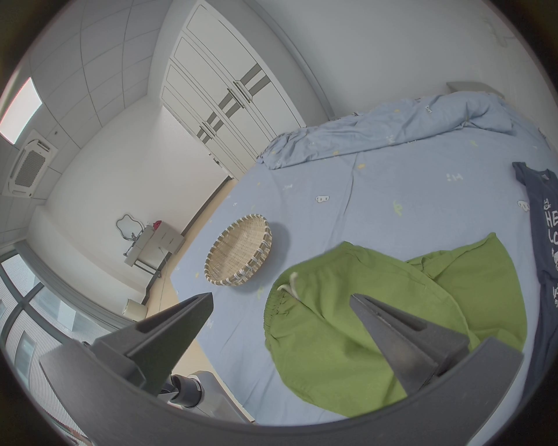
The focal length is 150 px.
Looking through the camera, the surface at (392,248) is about 0.9 ft away.
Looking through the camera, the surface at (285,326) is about 0.9 ft away.
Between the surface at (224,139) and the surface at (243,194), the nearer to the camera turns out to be the surface at (243,194).
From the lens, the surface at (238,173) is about 7.3 ft away.
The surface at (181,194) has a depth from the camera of 9.8 ft.
